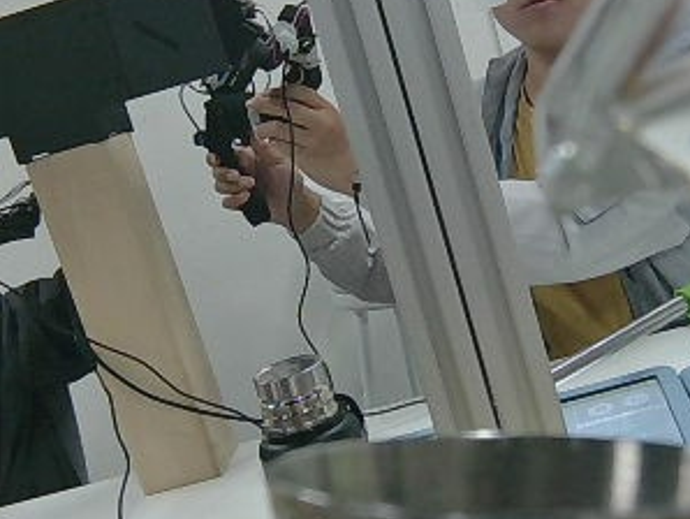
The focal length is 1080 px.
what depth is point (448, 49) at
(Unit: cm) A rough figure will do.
48 cm.
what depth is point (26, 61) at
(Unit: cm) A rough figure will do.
113 cm.
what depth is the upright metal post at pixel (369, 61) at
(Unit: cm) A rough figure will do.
48 cm.
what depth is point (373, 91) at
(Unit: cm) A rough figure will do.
49 cm.
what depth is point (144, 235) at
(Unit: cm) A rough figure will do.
119 cm.
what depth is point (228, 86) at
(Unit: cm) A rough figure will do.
112 cm.
